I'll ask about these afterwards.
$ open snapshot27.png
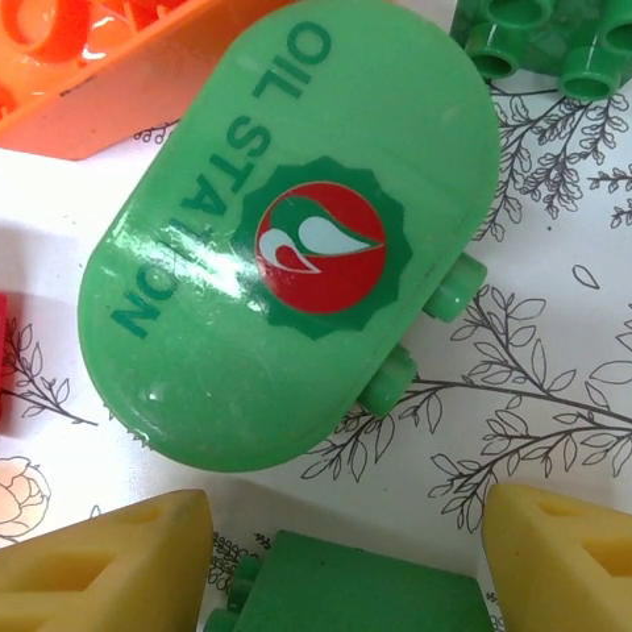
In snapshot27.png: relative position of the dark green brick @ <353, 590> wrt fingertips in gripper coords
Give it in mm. 0 mm right; 5 mm down; 12 mm back
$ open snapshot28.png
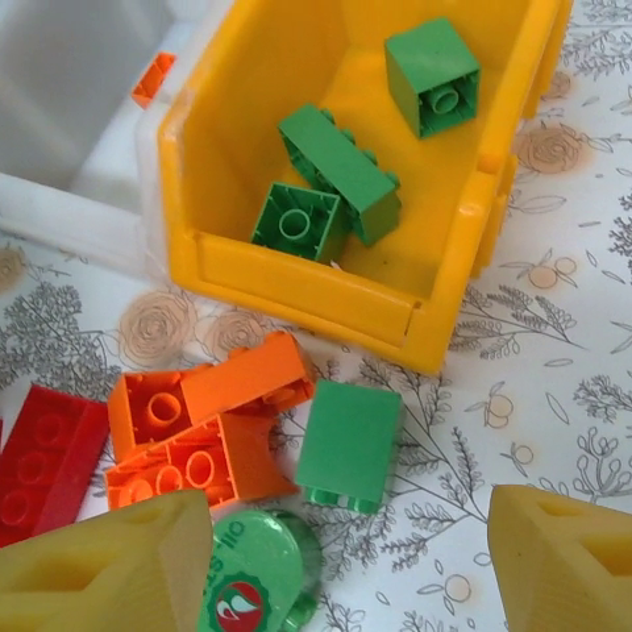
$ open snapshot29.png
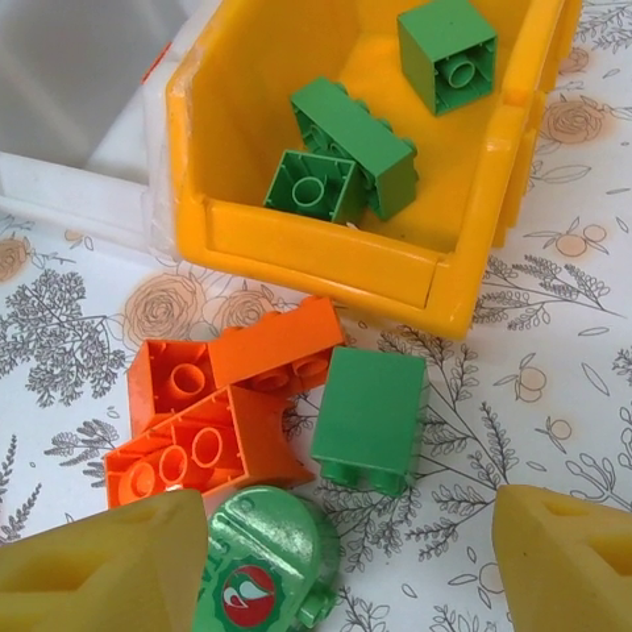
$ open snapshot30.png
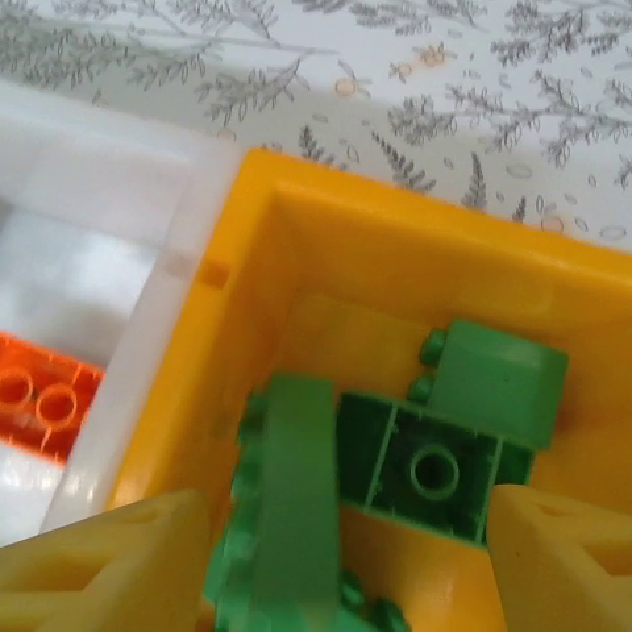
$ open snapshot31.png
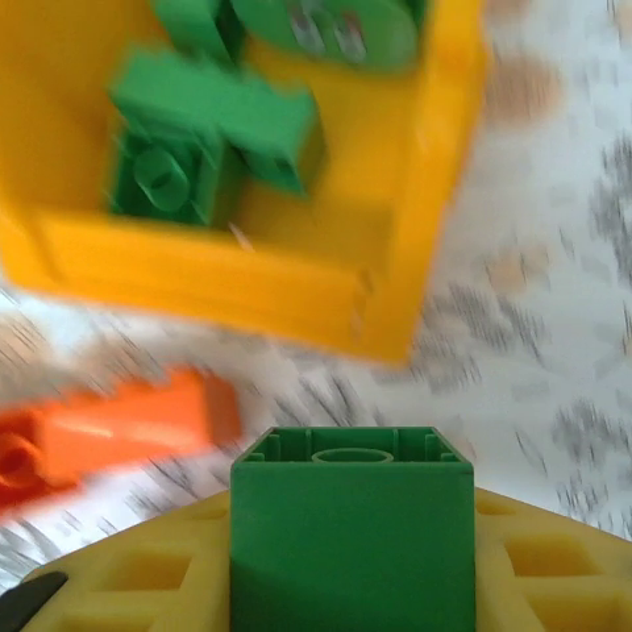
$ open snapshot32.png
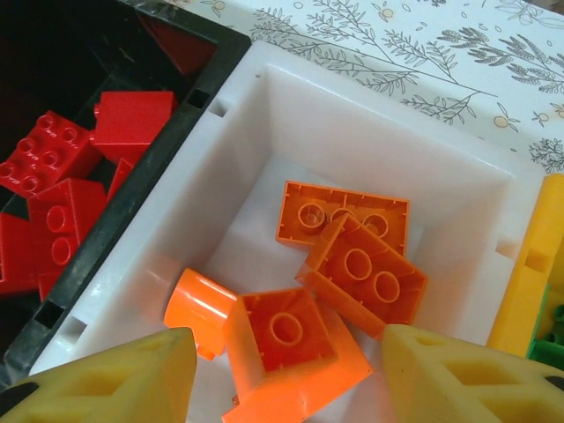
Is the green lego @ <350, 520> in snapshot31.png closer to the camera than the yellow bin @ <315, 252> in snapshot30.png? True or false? true
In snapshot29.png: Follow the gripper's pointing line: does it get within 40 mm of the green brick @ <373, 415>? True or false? true
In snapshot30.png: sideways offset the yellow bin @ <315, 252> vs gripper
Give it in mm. 9 mm left
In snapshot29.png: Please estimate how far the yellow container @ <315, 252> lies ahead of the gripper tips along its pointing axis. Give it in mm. about 108 mm
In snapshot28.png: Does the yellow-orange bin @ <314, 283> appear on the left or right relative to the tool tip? left
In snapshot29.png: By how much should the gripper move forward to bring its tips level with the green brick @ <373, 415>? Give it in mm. about 66 mm
